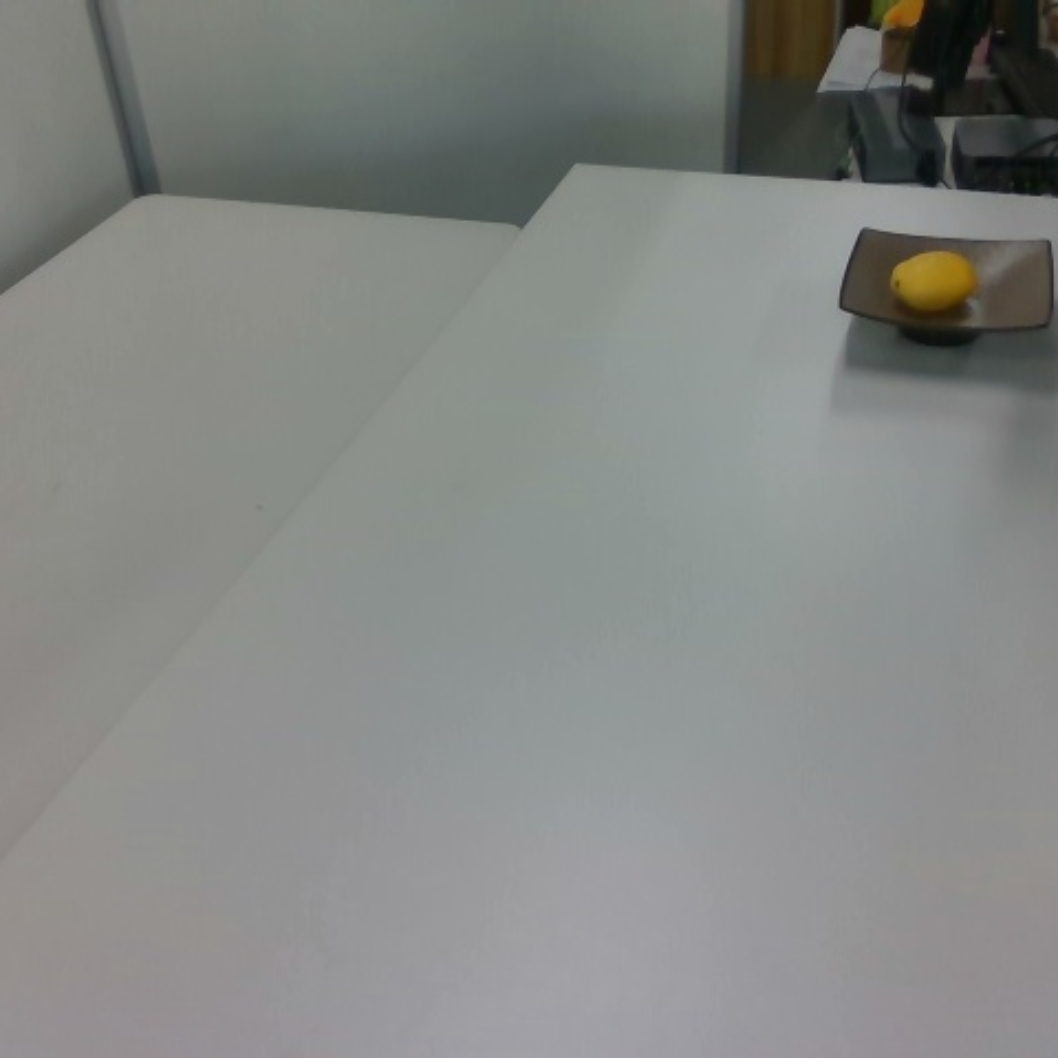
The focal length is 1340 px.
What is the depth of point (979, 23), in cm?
118.3
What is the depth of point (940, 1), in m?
1.104
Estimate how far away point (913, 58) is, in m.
1.132
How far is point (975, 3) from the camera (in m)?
1.136
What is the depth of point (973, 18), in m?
1.139
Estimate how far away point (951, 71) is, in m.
1.235
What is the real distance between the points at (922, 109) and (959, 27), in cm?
7.0
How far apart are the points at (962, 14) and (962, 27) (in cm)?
1.1
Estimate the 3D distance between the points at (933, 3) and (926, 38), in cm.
2.8
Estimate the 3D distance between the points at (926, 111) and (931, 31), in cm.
7.6
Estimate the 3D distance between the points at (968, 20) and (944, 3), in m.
0.046
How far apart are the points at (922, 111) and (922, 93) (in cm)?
1.6
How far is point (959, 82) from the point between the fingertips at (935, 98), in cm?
4.5
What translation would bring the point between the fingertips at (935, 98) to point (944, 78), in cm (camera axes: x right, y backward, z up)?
1.8, -3.0, 2.8
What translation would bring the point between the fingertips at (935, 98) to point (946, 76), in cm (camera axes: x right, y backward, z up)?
1.9, -2.8, 2.9
